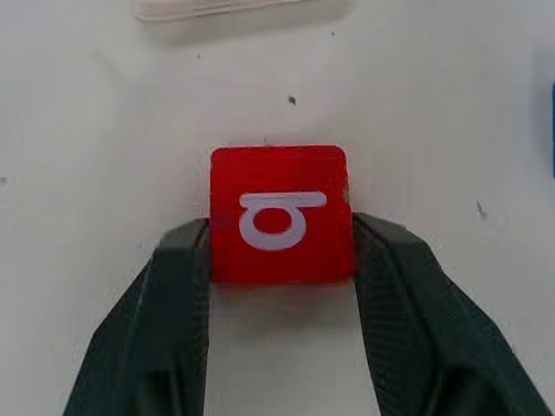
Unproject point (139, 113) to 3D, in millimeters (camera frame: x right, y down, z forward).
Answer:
(-36, -24, 110)

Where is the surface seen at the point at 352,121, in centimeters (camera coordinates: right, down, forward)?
(2.0, -2.3, 11.4)

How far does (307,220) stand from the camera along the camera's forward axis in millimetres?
95

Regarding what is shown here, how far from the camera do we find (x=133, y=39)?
0.113 metres

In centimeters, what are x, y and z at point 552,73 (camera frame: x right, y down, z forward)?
(7.5, -3.7, 12.0)

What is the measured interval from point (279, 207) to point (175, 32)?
0.188 feet

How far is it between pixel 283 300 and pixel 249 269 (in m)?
0.018

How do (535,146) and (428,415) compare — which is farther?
(535,146)

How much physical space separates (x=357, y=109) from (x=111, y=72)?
0.065 meters

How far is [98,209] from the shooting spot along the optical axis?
10.6 cm

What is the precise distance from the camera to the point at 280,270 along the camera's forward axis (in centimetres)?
9.3

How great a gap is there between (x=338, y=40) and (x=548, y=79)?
0.192ft

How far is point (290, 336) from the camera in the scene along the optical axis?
0.102m

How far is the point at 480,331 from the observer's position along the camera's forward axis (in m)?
0.065

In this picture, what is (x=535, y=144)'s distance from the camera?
116 millimetres

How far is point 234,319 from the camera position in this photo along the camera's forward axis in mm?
104

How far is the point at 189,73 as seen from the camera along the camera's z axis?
0.369 ft

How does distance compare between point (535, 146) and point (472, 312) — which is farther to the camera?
point (535, 146)

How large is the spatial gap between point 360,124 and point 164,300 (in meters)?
0.071

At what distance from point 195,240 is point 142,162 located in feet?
0.120

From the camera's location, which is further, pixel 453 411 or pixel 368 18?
pixel 368 18
